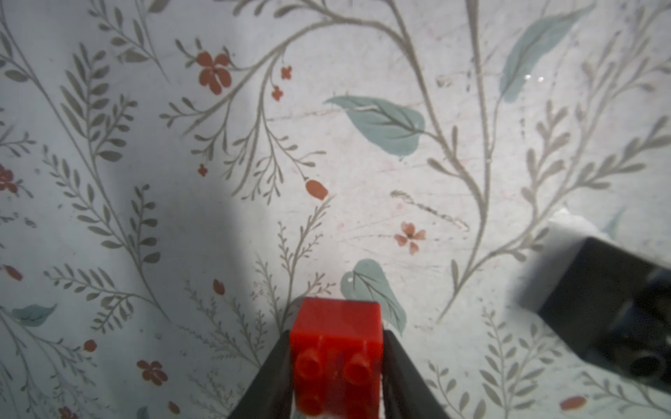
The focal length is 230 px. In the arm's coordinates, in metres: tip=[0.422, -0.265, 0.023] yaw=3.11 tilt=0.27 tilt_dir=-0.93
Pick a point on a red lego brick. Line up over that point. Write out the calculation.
Red lego brick: pixel (337, 348)
Where the gripper would land: (335, 341)
Error right in the image ≈ 0.003 m
Error up in the image ≈ 0.010 m (measured parallel to the ground, though from here the point appears below the landing spot)
Image right, in the arm's axes = (cos(yaw), sin(yaw)) = (cos(3.11), sin(3.11)) = (-1.000, 0.032)
Image up, in the arm's axes = (-sin(yaw), cos(yaw)) = (-0.032, -1.000)
Move = error right · image right + error up · image up = 0.003 · (-1.000, 0.032) + 0.010 · (-0.032, -1.000) = (-0.003, -0.010) m
Goal = tip + move = (0.422, -0.265) + (-0.003, -0.010) = (0.419, -0.275) m
Length of the move = √((-0.003)² + (-0.010)²) = 0.010 m
Lined up already (within 0.02 m)? 0.010 < 0.02, so yes
